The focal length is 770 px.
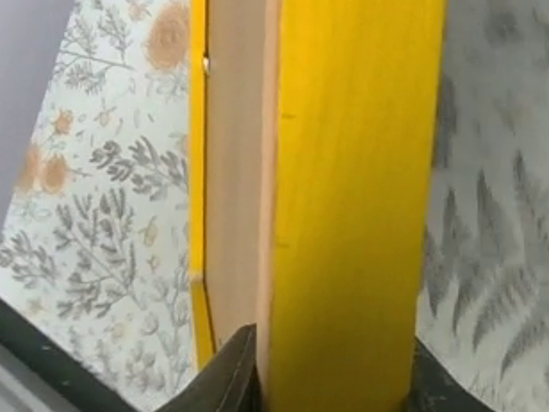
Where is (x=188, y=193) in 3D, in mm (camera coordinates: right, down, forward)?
(-53, -7, 485)

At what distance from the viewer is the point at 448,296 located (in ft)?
1.18

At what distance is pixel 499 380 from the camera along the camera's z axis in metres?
0.34

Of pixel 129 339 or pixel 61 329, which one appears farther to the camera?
pixel 61 329

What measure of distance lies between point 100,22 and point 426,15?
509 millimetres

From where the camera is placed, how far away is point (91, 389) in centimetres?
52.5

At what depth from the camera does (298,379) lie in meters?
0.10

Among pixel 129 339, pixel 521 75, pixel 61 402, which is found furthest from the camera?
pixel 61 402

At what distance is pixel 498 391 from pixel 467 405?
258 mm

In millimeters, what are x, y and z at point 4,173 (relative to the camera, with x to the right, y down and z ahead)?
(-224, -26, 662)

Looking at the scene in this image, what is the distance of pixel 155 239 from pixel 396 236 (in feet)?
1.34

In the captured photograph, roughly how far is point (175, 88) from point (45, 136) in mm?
141

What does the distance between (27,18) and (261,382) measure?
585 millimetres

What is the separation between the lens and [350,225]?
96 mm

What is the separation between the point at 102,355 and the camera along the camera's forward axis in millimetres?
515

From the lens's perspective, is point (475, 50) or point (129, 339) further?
point (129, 339)

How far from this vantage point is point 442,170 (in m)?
0.37

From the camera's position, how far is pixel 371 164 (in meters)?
0.10

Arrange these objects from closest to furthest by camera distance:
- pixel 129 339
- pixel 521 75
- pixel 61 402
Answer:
pixel 521 75, pixel 129 339, pixel 61 402

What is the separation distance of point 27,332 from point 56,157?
13.4 cm

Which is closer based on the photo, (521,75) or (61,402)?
(521,75)

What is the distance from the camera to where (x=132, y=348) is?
0.50 metres

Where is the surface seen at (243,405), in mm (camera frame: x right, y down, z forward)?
(-4, 27, 103)
